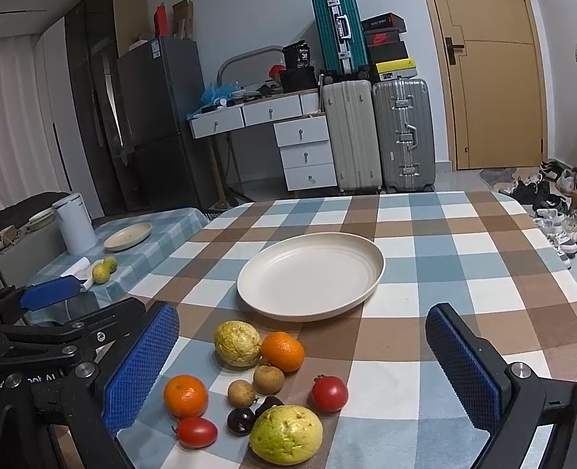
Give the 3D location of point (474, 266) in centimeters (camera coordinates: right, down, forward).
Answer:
(25.1, 4.7, 35.0)

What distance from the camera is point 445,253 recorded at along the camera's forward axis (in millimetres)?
397

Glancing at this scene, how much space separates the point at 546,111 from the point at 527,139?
33.3 centimetres

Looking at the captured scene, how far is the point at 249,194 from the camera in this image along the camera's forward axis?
7.982 feet

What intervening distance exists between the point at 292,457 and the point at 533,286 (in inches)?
13.14

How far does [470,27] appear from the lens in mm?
1560

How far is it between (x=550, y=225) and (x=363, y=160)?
1.199m

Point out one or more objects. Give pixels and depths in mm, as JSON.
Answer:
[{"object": "green guava", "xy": [285, 434], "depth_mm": 170}]

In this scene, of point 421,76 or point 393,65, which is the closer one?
point 393,65

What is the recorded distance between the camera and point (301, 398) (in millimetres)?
242

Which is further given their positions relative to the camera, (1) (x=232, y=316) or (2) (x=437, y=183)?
(2) (x=437, y=183)

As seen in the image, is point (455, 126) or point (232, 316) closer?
point (232, 316)

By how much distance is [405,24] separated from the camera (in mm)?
1712

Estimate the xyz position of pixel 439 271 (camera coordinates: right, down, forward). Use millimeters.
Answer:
(200, 51, 362)

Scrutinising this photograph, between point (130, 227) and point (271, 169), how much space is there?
1.569 meters

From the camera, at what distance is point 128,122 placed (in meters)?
2.145

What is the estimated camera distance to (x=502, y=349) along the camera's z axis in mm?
222

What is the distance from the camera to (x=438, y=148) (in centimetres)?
210.3
